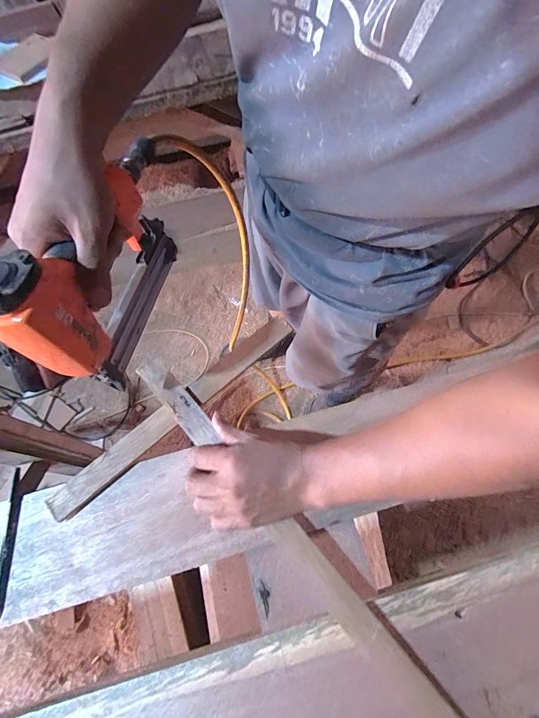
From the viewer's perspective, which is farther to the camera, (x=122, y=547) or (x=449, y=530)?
(x=449, y=530)

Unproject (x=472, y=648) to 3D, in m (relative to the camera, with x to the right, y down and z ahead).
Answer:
(0.202, 0.289, 0.349)

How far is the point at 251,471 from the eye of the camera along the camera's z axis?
13.67 inches

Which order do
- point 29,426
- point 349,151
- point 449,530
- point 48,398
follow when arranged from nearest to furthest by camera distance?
1. point 349,151
2. point 29,426
3. point 449,530
4. point 48,398

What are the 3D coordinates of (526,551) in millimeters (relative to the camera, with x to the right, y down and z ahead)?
(283, 212, 386)

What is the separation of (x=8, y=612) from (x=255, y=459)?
31.0 cm

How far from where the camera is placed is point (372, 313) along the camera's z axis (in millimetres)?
470

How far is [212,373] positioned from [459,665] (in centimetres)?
40.0

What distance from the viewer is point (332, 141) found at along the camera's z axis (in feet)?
0.800

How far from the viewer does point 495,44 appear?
0.139 metres

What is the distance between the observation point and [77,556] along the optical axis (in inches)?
15.43

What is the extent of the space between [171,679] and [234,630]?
0.588 meters

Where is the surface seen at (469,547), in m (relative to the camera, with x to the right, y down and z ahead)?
(0.601, 0.567, 1.054)

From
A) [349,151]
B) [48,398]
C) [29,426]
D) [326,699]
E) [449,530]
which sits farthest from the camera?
[48,398]

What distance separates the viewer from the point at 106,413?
49.59 inches

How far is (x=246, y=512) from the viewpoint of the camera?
348 millimetres

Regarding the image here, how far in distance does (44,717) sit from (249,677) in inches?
7.86

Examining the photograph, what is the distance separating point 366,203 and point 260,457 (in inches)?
9.92

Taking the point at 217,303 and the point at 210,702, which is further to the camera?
the point at 217,303

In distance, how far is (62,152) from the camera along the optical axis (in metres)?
0.268

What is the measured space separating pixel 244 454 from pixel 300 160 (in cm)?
27.1

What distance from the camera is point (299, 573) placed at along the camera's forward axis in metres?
0.381

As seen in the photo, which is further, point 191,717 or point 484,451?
point 191,717
